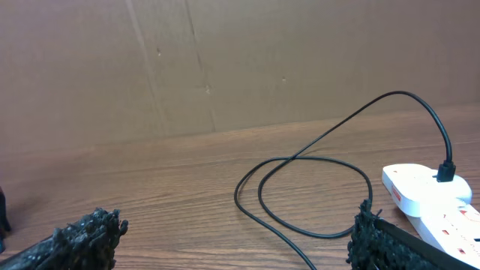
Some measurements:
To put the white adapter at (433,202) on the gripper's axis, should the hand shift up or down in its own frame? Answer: Down
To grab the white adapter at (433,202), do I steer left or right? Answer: Right
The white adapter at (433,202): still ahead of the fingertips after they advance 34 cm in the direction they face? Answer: No
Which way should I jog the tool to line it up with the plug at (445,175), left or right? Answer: Right
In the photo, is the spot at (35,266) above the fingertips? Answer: No
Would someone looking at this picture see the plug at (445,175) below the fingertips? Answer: No
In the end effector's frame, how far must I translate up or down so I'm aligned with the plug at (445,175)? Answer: 8.1 cm down
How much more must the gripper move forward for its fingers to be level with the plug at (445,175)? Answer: Approximately 15.4 cm
